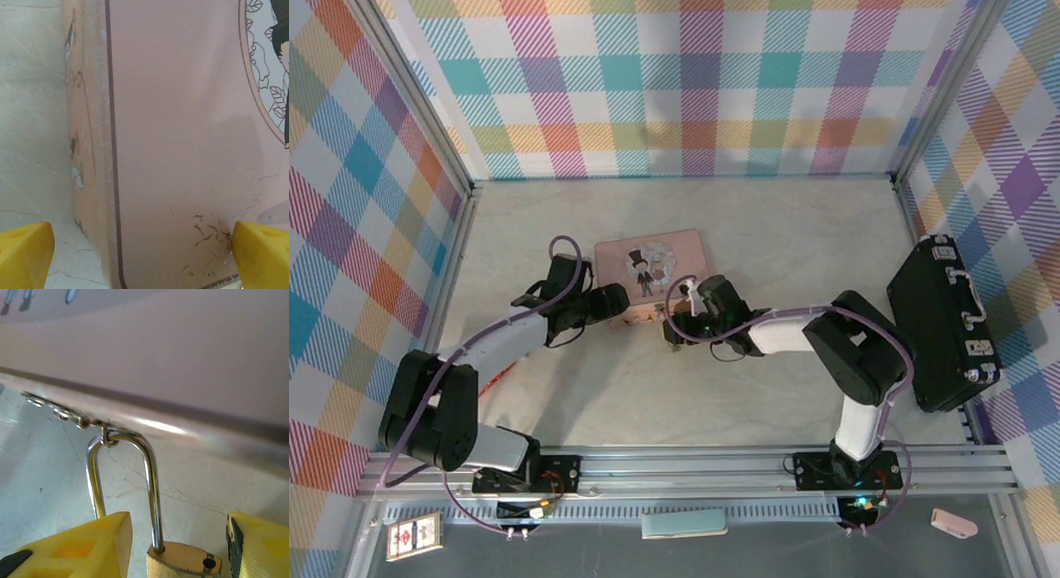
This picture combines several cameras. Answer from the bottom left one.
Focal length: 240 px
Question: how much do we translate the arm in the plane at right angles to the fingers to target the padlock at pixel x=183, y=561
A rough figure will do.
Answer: 0cm right and 2cm down.

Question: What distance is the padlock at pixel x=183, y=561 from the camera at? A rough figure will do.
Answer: Approximately 10cm.

